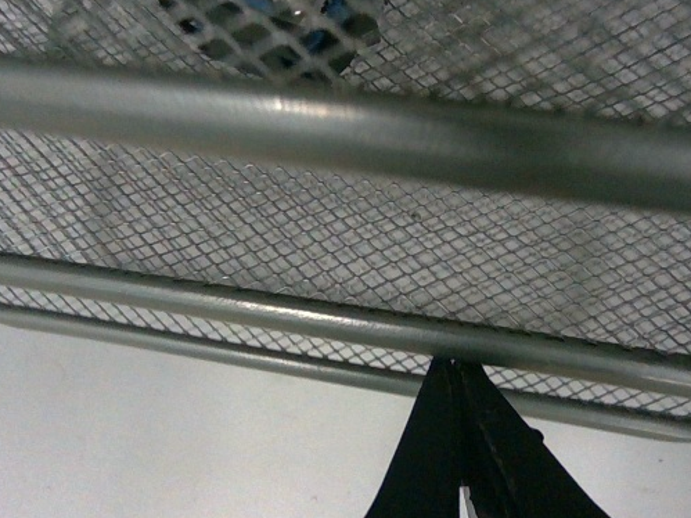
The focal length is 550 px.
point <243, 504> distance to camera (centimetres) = 19.4
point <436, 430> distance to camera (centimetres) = 7.7
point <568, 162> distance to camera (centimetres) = 7.6
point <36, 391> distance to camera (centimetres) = 21.5
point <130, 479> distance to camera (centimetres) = 20.3
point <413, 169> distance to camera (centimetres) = 8.0
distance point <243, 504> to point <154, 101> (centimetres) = 15.5
